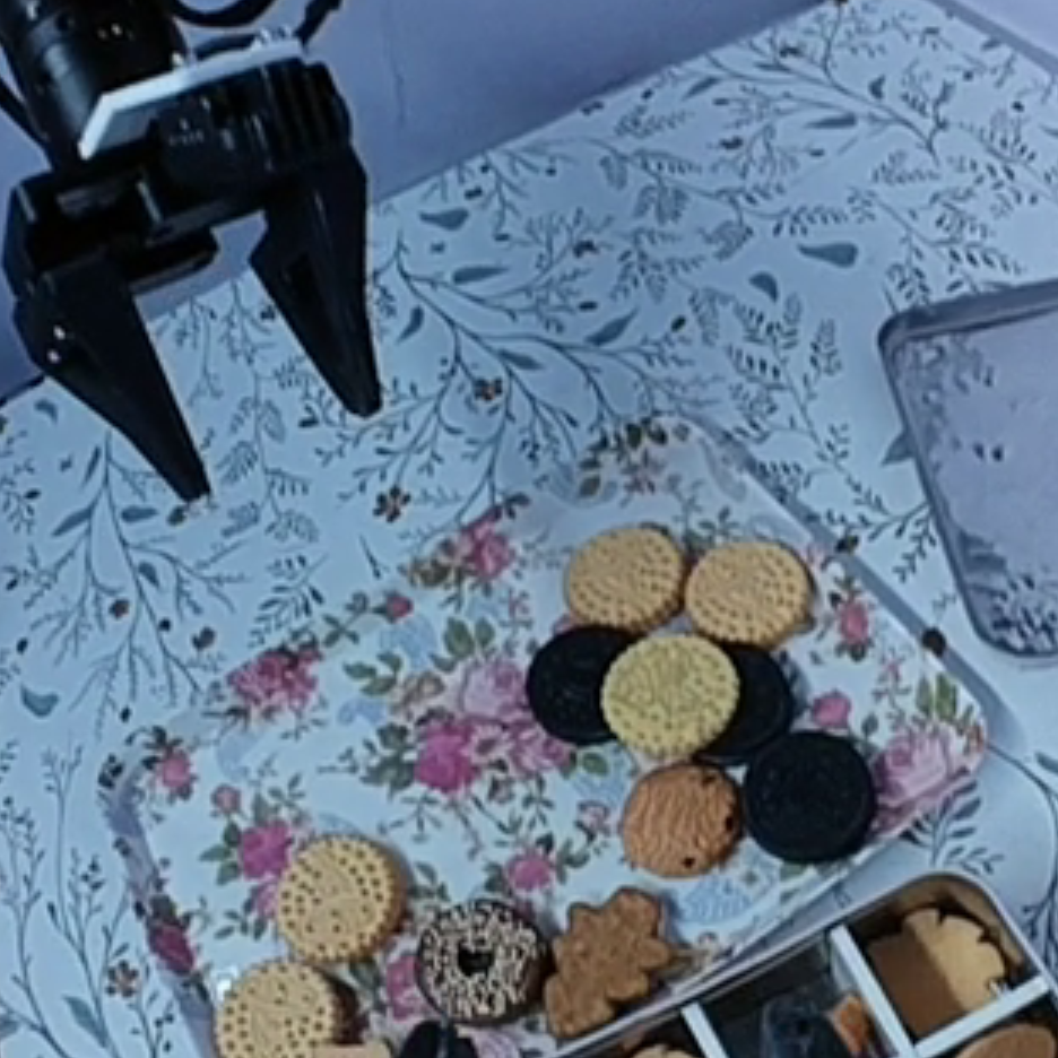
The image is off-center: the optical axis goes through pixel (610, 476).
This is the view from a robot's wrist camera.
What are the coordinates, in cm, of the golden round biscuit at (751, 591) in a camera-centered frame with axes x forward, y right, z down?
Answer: (43.1, 5.4, 4.4)
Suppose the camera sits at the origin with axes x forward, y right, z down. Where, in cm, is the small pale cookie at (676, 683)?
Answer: (40.0, 2.4, 7.3)
